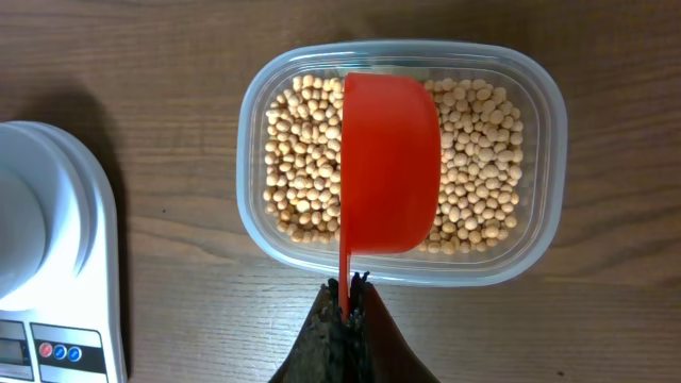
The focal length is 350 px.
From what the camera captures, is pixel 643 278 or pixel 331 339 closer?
pixel 331 339

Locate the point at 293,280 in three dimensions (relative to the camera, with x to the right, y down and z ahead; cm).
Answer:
(-3.3, 6.8, 25.9)

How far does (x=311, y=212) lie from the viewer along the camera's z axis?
19.9 centimetres

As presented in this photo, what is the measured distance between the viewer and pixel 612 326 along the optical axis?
0.22 meters

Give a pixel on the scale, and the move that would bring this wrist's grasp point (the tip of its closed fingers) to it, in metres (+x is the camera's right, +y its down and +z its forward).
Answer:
[48, 234], offset (-0.208, -0.002, 0.152)

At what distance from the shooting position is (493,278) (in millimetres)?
164

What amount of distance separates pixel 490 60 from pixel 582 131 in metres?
0.10

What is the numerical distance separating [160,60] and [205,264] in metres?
0.16

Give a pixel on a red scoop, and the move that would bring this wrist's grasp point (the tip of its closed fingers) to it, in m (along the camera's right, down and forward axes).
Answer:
(388, 160), offset (0.014, -0.043, -0.004)

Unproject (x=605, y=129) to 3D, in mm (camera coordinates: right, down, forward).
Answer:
(171, -38, 218)

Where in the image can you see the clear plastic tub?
[548, 138]

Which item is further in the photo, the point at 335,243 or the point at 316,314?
the point at 335,243

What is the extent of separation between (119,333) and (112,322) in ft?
0.05

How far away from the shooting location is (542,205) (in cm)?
16.2

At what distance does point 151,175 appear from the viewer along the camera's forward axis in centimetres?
27.4

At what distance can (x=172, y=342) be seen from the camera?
28.0 centimetres

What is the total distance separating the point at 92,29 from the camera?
0.905 feet

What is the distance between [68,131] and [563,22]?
0.38 metres

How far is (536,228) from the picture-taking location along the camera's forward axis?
0.531ft

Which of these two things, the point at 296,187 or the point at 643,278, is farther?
the point at 643,278
